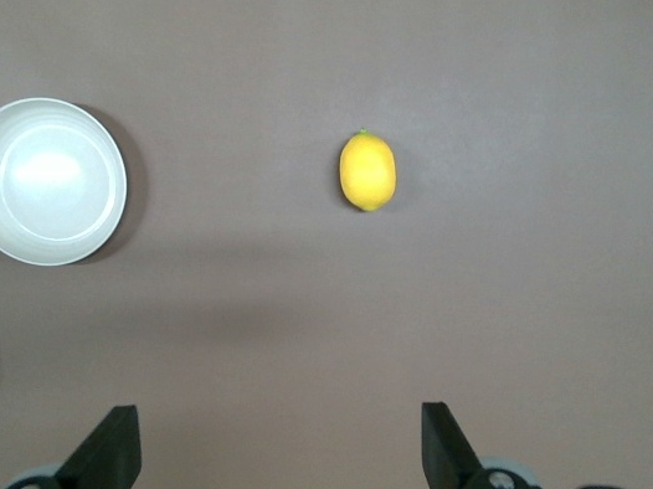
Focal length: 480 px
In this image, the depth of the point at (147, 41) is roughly fifty-five centimetres.
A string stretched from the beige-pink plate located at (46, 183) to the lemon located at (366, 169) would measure thirty-eight centimetres.
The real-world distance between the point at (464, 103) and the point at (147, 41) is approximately thirty-eight centimetres.
